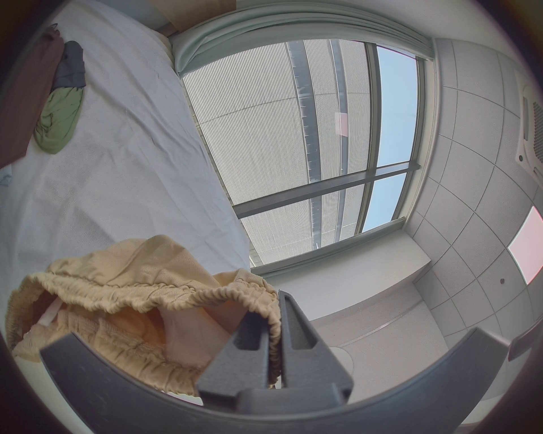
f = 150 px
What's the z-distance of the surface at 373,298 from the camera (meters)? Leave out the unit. 1.652
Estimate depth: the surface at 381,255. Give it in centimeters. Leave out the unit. 191.1
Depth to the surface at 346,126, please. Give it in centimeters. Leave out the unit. 118.0
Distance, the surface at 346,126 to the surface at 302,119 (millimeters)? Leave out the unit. 470
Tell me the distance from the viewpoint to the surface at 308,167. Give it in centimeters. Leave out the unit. 141.1
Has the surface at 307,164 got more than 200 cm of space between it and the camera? no
